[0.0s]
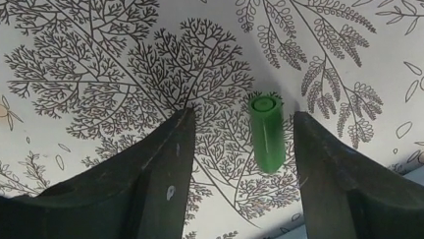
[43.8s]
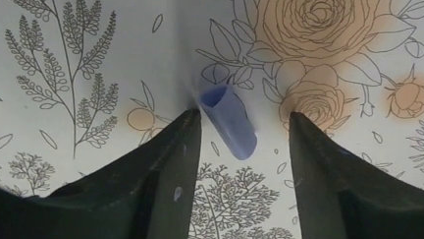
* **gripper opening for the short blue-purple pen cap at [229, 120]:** 1.3 cm.
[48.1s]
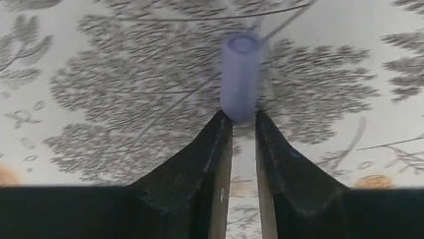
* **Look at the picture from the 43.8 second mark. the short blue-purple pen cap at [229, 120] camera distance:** 14.5 cm.
